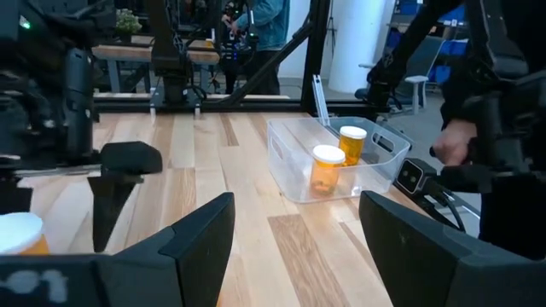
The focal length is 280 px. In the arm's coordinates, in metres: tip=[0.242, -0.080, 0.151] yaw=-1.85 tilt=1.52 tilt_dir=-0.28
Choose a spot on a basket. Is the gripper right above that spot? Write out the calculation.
Basket: pixel (290, 162)
Going straight down, the gripper lands: below the image
Gap right in the image ~ 0.019 m
Gap up in the image ~ 0.264 m
Image right, in the arm's axes = (cos(yaw), sin(yaw)) = (cos(-1.85), sin(-1.85)) = (-0.276, -0.961)
Image up, in the arm's axes = (-sin(yaw), cos(yaw)) = (0.961, -0.276)
Move = gap right * image right + gap up * image up = 0.019 * (-0.276, -0.961) + 0.264 * (0.961, -0.276) = (0.248, -0.091) m
Target = tip + move = (0.242, -0.080) + (0.248, -0.091) = (0.490, -0.171) m
Length of the move = sqrt(0.248**2 + (-0.091)**2) = 0.264 m
Lined up (within 0.02 m)? 0.264 >= 0.02, so no
